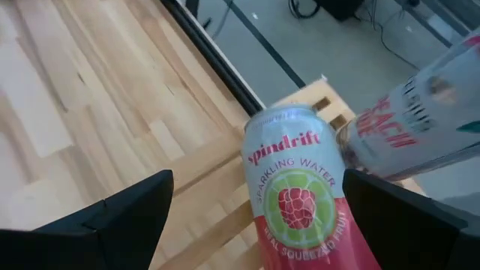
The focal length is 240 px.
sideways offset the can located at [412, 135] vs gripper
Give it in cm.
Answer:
Right 9.2 centimeters.
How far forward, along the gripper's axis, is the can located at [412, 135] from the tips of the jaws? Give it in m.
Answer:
0.036 meters.
